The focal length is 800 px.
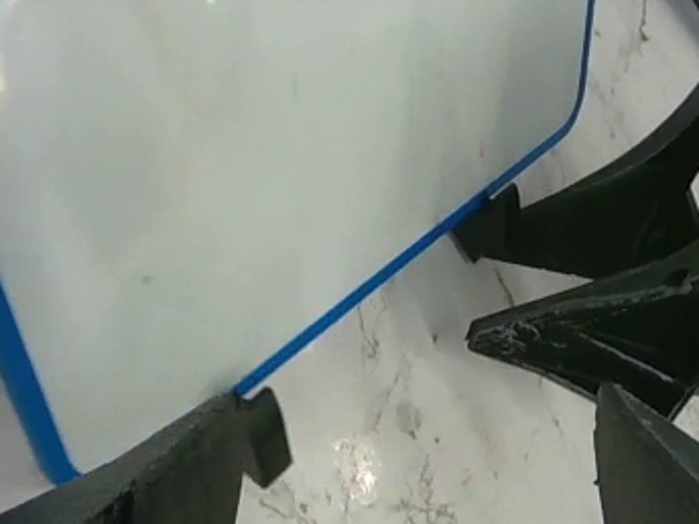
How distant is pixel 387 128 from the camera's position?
0.878 ft

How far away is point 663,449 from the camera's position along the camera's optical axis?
10.4cm

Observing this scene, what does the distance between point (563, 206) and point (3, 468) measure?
23.0cm

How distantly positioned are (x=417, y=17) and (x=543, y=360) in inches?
5.15

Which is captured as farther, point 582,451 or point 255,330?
point 582,451

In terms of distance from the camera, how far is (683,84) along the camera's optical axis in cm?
53.0

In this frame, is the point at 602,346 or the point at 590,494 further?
the point at 590,494

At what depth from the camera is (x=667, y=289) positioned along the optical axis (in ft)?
0.844

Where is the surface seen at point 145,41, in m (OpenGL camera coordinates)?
(-0.046, 0.049, -0.188)

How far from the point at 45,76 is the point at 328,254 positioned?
4.50 inches

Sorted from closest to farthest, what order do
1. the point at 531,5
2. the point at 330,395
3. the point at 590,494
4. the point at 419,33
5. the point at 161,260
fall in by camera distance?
the point at 161,260, the point at 419,33, the point at 330,395, the point at 531,5, the point at 590,494

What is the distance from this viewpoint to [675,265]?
26.2 centimetres

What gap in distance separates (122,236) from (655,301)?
0.567 ft

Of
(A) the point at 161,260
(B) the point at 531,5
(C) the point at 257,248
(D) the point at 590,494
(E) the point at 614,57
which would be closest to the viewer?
(A) the point at 161,260

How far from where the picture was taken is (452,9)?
0.274m

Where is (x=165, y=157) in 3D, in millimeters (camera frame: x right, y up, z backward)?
(-45, 25, -202)

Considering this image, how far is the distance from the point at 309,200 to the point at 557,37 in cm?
15.9

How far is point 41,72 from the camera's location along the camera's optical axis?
0.171 metres

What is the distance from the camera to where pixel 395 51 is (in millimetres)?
258

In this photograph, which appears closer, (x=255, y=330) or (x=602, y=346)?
(x=255, y=330)

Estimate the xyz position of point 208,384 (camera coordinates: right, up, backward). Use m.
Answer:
(-0.041, -0.037, -0.239)

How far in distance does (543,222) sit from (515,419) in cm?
8.7

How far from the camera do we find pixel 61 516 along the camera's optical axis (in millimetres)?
90
